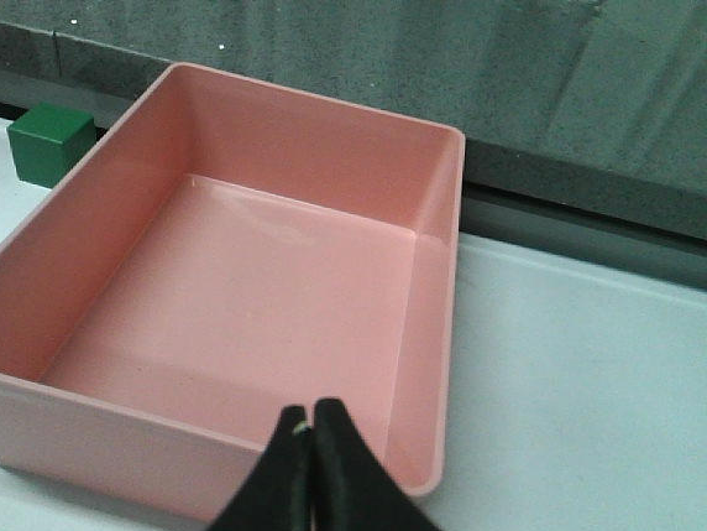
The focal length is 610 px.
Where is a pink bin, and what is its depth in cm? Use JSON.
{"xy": [241, 259], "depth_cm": 48.2}
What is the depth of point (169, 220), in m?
0.501
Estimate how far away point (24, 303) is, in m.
0.343
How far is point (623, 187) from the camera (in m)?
0.488
